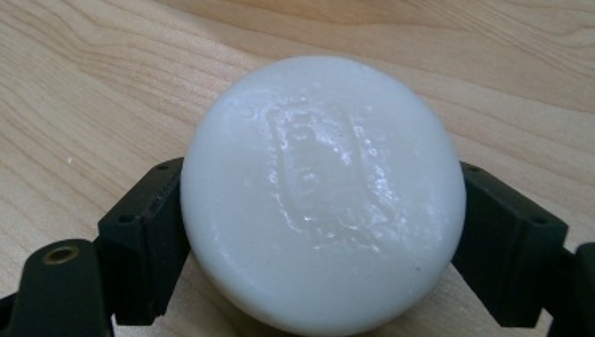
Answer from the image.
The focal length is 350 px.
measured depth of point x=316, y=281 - 6.5 cm
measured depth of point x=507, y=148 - 11.9 cm
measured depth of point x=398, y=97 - 7.8 cm
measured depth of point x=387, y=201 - 7.0 cm
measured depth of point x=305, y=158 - 7.2 cm
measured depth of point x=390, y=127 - 7.5 cm
